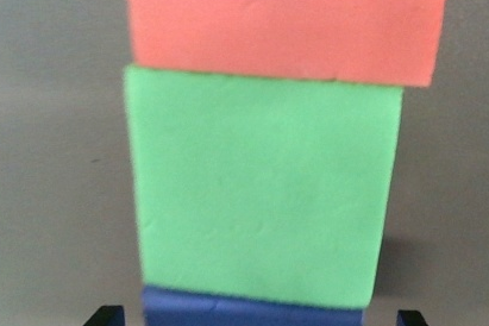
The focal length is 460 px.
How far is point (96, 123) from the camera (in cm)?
16.8
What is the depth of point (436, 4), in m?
0.088
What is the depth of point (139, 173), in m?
0.109
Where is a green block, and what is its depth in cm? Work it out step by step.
Location: (261, 174)
Edges: (135, 179), (385, 199)
Apparent size = sqrt((385 - 135)**2 + (199 - 179)**2) = 251 px
True size ~ 5.9 cm
Distance = focal length * true size / apparent size = 460 * 5.9 / 251 = 10.8 cm
